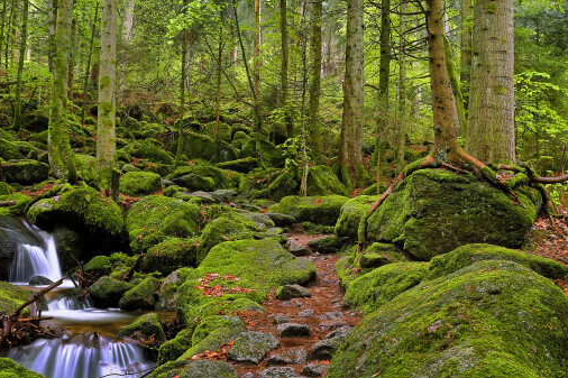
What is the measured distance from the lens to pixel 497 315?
2.11 m

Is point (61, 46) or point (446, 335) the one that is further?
point (61, 46)

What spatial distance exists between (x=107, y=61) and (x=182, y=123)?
6.06 meters

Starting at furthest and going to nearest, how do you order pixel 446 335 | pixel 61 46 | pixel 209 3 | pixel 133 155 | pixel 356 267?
pixel 133 155
pixel 209 3
pixel 61 46
pixel 356 267
pixel 446 335

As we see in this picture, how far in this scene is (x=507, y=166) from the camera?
661 centimetres

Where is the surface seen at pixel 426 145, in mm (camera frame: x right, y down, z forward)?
(6783, -2092, 21666)

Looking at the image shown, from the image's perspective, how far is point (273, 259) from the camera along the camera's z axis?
7.64 metres

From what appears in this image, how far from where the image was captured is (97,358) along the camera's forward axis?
253 inches

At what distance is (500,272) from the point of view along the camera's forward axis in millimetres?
2440

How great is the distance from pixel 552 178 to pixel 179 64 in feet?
83.2

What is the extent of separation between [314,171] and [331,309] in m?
9.32

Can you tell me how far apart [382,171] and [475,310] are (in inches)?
631

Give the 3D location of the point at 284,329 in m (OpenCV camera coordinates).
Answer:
(0.01, 1.51, 5.04)

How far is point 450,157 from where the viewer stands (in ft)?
20.6

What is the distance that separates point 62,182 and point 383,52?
10.5 meters

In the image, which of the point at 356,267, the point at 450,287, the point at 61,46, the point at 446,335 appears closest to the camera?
the point at 446,335

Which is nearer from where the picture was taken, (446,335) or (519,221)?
(446,335)

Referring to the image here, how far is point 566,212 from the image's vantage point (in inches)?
304

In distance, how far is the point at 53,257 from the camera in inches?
411

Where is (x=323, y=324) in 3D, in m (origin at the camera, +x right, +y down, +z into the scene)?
(0.47, 1.57, 5.38)

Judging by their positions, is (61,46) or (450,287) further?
(61,46)

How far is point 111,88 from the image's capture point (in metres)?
12.6

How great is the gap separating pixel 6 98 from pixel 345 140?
13998 mm
